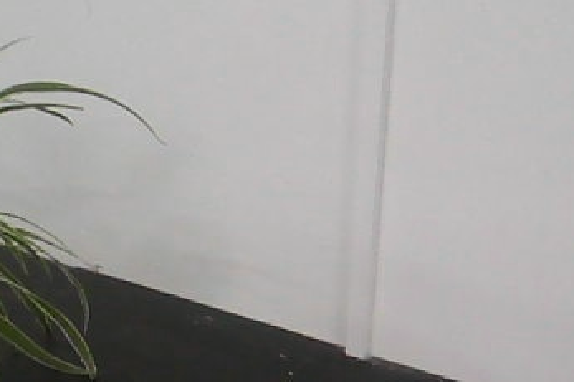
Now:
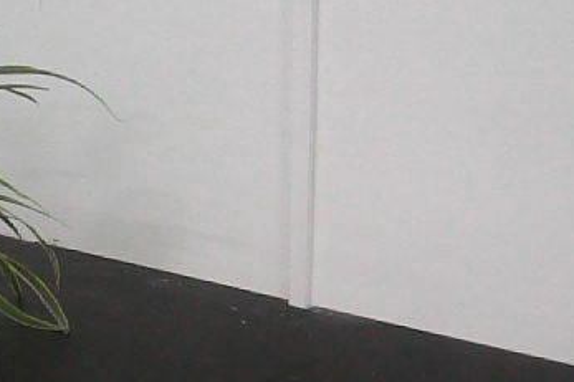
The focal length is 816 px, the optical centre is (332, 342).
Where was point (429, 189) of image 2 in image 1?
[512, 231]
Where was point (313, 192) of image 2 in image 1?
[376, 229]
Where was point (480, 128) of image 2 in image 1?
out of view
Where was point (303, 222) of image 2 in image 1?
[363, 262]
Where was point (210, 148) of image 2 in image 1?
[263, 174]
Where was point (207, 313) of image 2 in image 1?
[251, 360]
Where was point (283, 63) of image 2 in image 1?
[347, 81]
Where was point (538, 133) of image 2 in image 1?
out of view
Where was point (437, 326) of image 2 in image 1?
out of view
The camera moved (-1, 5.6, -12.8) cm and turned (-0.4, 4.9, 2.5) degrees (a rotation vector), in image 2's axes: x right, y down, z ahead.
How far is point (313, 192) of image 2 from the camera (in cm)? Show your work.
Same point in image 1: (376, 229)
Lens distortion: small
Corrected for the turn = (376, 229) rotated by (0.4, -4.9, -2.5) degrees = (301, 223)
Parallax in y = 223 - 192 = 31 px
Pixels from centre = 223 - 342 = -119 px
Depth = (focal length * move down - pixels from centre * move ahead) / parallax = (816 * 5.6 - (-119) * (-12.8)) / 31 = (4569.6 - 1523.2) / 31 = 3046.4 / 31 = 98.3 cm
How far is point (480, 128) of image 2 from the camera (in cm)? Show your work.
Same point in image 1: out of view, so can't triangulate
Estimated depth ≈ 86.4 cm
